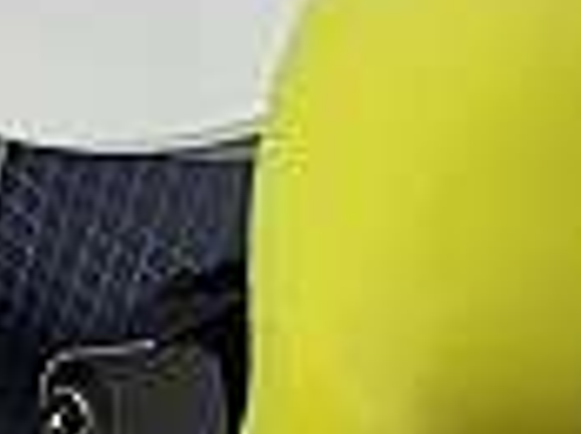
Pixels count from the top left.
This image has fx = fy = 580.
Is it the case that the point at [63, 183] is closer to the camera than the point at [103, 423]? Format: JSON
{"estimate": false}

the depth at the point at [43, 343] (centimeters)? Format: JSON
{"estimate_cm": 104.3}

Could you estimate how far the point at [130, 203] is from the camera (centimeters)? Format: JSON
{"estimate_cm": 88.4}

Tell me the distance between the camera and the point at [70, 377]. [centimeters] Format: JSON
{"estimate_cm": 58.2}

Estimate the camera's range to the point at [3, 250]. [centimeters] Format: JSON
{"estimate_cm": 105.5}

